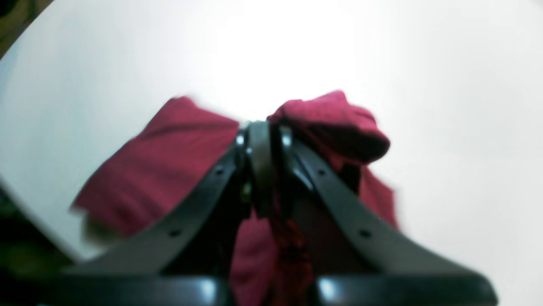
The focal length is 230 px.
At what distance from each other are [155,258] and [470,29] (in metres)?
0.420

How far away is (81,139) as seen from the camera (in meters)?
0.276

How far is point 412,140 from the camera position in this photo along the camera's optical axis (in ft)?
0.798

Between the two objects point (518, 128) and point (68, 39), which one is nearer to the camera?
point (518, 128)

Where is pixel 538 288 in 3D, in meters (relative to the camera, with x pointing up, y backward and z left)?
(-0.110, -0.182, -0.217)

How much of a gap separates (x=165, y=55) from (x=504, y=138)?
0.413 metres

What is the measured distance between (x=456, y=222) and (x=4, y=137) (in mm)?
513

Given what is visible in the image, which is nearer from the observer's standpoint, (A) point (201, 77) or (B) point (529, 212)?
(B) point (529, 212)

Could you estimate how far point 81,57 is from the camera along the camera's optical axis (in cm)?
32.6

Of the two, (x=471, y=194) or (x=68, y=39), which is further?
(x=68, y=39)

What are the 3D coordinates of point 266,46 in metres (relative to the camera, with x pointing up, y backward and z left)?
(0.143, -0.313, 0.008)

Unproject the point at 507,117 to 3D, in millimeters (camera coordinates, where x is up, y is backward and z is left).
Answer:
(38, -245, -252)

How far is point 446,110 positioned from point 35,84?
519mm

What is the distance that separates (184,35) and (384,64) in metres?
0.274

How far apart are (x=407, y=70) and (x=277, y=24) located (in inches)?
7.21

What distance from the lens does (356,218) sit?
6.2 centimetres

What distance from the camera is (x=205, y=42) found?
32.4 cm

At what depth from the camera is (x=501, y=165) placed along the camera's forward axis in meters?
0.225

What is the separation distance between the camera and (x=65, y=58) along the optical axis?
326 millimetres

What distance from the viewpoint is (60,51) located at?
0.331m

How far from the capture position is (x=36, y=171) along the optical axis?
26.4 cm
